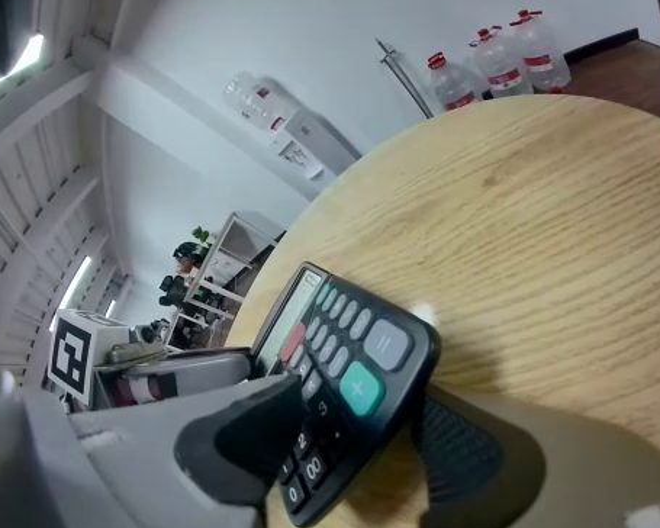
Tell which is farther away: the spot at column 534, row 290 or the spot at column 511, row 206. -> the spot at column 511, row 206
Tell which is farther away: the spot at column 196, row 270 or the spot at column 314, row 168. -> the spot at column 196, row 270
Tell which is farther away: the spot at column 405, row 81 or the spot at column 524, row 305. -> the spot at column 405, row 81
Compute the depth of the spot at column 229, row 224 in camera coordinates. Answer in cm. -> 240.4 centimeters
